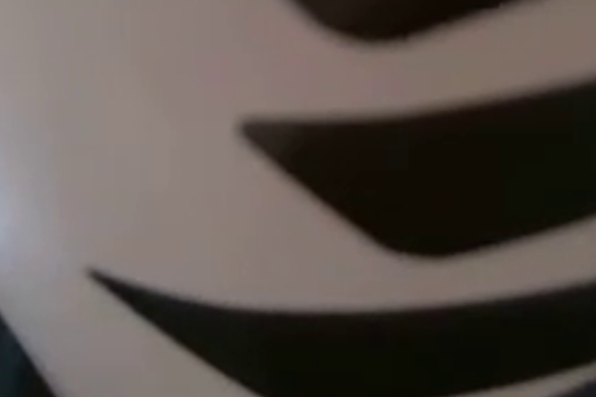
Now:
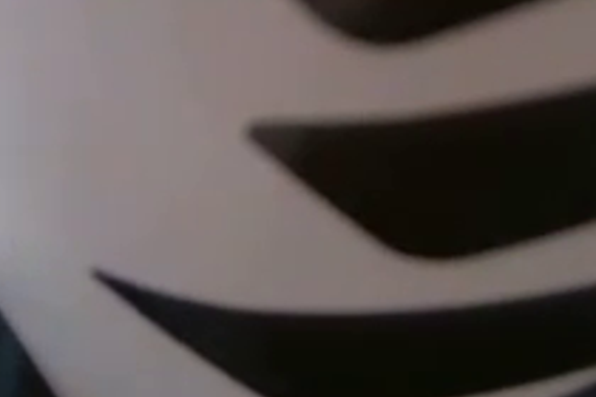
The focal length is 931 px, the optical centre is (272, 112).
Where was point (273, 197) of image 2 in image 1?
moved
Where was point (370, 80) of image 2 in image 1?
moved
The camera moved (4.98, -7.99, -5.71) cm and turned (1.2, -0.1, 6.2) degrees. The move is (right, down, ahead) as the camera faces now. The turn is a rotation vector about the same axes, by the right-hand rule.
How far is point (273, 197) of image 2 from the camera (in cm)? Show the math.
Match in image 1: it moved, so can't triangulate
Estimated depth ≈ 4.8 cm
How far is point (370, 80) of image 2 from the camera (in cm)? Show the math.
Match in image 1: it moved, so can't triangulate
Estimated depth ≈ 4.2 cm
